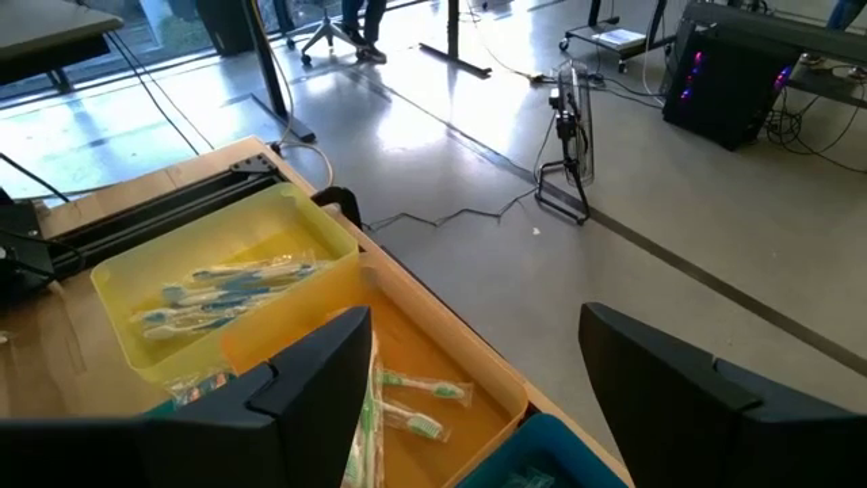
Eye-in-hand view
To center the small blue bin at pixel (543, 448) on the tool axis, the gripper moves 75 millimetres to the right and 237 millimetres down.
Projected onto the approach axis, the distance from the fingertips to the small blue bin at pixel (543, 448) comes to 190 millimetres.
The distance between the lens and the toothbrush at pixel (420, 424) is 411 millimetres.
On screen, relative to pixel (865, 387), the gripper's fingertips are higher.
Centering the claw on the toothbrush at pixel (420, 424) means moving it 31 millimetres to the left and 248 millimetres down.
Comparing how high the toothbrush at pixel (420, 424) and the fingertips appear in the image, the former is lower.
